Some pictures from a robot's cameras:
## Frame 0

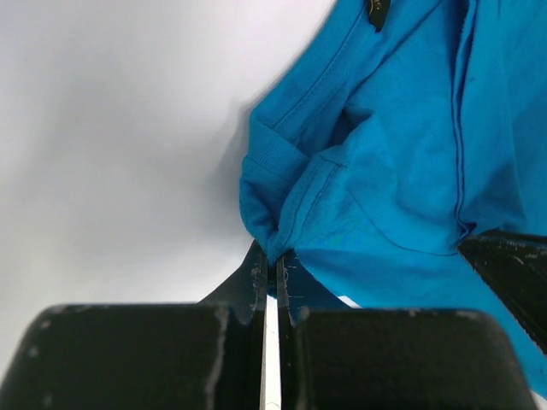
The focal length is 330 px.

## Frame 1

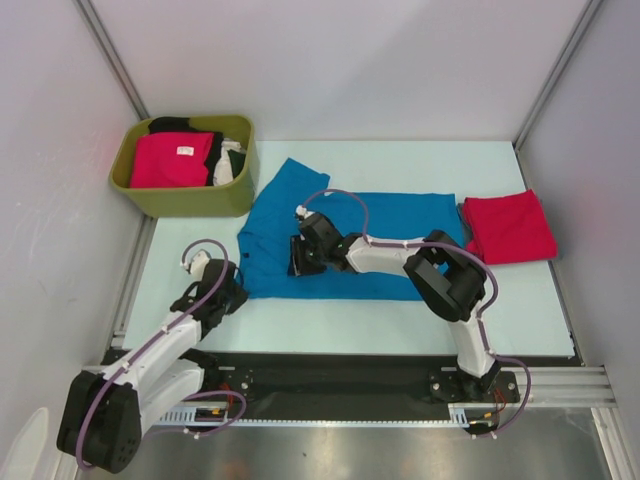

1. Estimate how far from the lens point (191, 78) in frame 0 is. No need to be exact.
Point (191, 78) in frame 0 has a depth from the camera of 139 millimetres.
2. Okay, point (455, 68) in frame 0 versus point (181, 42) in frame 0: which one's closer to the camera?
Comparing how far point (455, 68) in frame 0 and point (181, 42) in frame 0 are from the camera, the nearer is point (181, 42) in frame 0.
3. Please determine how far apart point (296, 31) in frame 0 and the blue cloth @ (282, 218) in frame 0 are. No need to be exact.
In the real scene, point (296, 31) in frame 0 and the blue cloth @ (282, 218) in frame 0 are separated by 84 millimetres, point to point.
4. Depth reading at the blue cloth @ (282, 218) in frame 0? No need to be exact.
Seen from the camera, the blue cloth @ (282, 218) in frame 0 lies at a depth of 144 millimetres.
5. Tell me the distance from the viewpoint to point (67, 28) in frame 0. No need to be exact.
The distance from the camera to point (67, 28) in frame 0 is 121 millimetres.
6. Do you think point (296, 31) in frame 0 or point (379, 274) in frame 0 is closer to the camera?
Depth-wise, of point (296, 31) in frame 0 and point (379, 274) in frame 0, the nearer is point (296, 31) in frame 0.
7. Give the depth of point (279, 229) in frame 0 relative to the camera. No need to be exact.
Relative to the camera, point (279, 229) in frame 0 sits at a depth of 143 millimetres.
